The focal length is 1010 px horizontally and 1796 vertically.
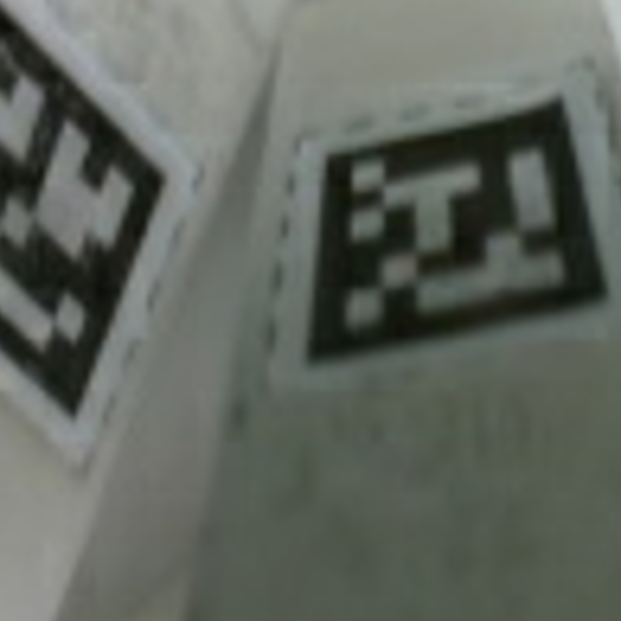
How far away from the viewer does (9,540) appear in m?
0.13

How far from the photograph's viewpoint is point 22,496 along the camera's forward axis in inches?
4.94

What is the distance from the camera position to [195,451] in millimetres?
143

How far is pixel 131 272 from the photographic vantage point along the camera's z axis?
117 millimetres

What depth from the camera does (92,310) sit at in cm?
11.8

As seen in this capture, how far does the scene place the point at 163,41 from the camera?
0.360 ft

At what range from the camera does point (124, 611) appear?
0.15 meters

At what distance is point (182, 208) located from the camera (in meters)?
0.11
